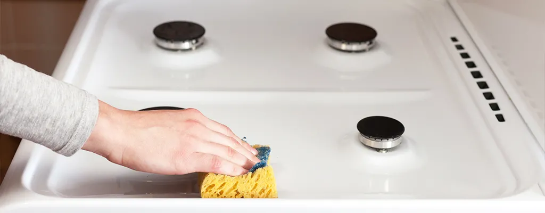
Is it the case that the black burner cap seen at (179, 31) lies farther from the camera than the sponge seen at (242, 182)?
yes
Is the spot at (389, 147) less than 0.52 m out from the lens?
no
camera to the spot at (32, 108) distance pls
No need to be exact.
approximately 0.9 m
